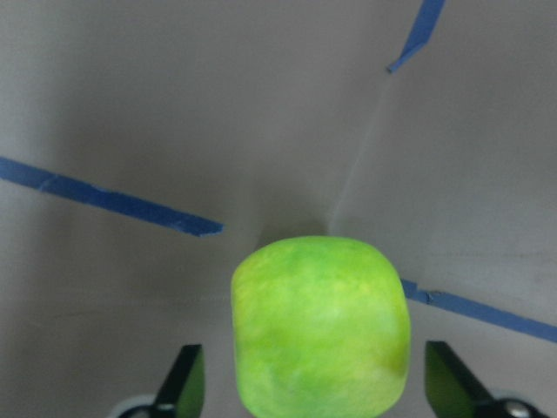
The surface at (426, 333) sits 228 millimetres from the camera.
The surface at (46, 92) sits 175 millimetres from the camera.
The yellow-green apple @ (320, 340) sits 146 millimetres from the camera.
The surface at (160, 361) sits 215 millimetres from the camera.
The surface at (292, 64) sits 183 millimetres from the camera.
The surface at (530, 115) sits 201 millimetres from the camera.
